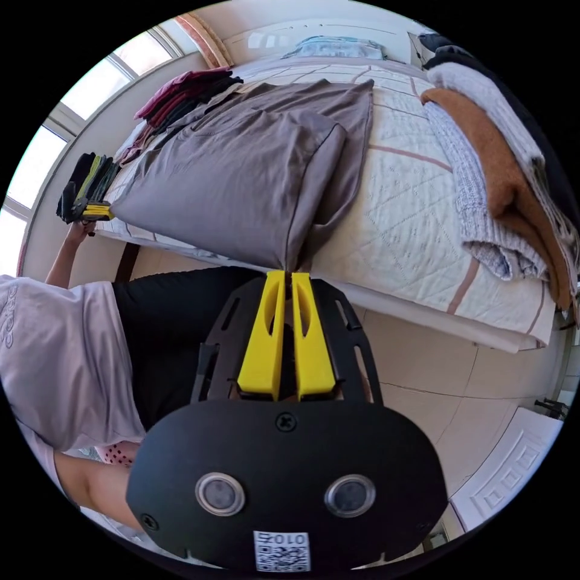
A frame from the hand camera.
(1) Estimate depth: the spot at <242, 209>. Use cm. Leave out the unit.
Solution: 17.4
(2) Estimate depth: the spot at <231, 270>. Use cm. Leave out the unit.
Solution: 26.0
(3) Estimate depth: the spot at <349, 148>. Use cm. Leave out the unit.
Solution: 14.3
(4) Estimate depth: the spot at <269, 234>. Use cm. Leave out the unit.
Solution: 17.1
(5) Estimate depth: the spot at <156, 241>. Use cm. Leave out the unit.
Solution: 30.4
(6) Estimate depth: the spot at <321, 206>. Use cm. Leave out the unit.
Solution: 15.4
